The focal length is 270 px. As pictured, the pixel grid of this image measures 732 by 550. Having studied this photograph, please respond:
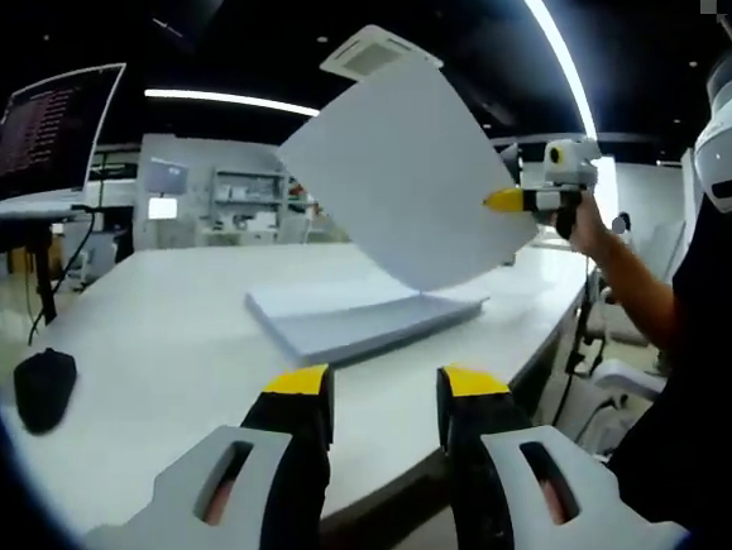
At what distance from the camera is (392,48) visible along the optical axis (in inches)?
70.13

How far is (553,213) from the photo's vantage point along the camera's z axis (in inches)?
11.83

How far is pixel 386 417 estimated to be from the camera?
0.523 feet

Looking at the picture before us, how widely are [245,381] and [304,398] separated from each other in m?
0.14

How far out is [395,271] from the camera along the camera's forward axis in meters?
0.36

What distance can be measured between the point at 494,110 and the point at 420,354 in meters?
4.62

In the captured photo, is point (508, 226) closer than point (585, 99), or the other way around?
point (508, 226)

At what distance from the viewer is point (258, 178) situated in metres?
4.93

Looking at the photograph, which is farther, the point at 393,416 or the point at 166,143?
the point at 166,143

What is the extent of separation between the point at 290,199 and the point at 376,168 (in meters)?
5.41

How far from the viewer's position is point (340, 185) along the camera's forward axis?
11.32 inches

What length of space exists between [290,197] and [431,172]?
543.1cm

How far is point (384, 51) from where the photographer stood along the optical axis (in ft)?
6.01

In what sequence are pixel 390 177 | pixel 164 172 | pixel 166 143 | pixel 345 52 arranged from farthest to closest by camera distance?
pixel 166 143 > pixel 164 172 > pixel 345 52 > pixel 390 177

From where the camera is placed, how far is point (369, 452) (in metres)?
0.13

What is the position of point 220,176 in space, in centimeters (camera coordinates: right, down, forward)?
(-286.5, -185.6, 439.8)

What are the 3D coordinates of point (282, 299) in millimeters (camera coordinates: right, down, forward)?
(-114, 33, 352)

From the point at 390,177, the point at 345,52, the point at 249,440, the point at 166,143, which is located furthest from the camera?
the point at 166,143

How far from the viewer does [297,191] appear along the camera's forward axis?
530.6 centimetres

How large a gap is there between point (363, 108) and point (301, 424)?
0.27m

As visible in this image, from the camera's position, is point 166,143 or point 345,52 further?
point 166,143

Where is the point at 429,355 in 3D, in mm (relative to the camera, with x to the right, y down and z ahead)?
(60, 79, 247)

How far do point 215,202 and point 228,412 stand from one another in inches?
210.31
